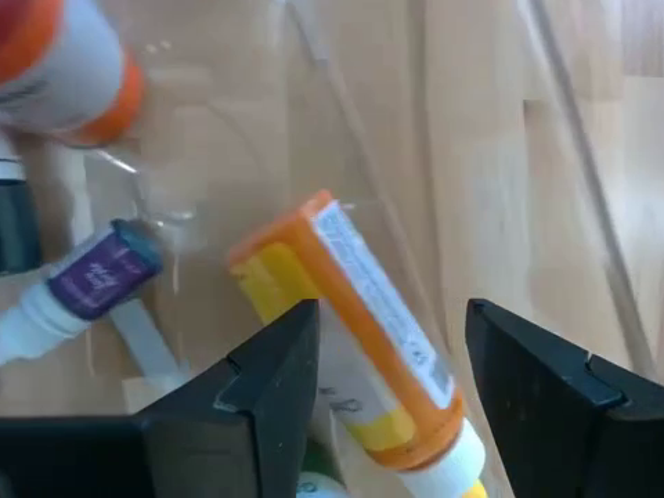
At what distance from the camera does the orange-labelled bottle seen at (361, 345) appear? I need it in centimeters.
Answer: 11.7 cm
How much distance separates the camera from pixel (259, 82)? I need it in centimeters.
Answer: 14.5 cm
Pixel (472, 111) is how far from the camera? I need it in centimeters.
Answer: 15.9 cm
